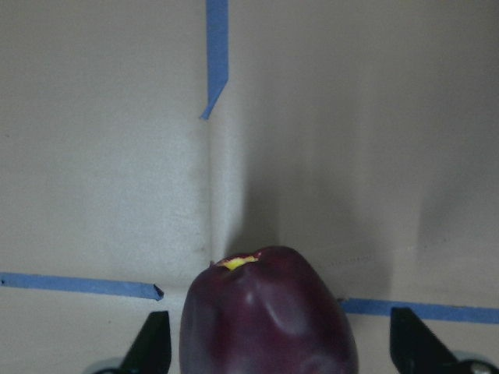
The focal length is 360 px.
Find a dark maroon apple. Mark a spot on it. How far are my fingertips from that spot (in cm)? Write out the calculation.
Where the fingertips would meet: pixel (278, 320), depth ~ 16.0 cm
Dark maroon apple: pixel (260, 315), depth ~ 14.1 cm
Ahead = object depth - fingertip depth = 14.1 - 16.0 = -1.9 cm
Right of the fingertips ~ -0.8 cm
Down from the fingertips ~ -0.9 cm
Total distance = sqrt(ahead**2 + right**2 + down**2) = sqrt((-1.9)**2 + (-0.8)**2 + (-0.9)**2) = 2.2 cm
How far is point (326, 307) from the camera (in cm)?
15.2
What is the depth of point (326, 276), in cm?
19.3
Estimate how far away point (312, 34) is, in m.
0.159
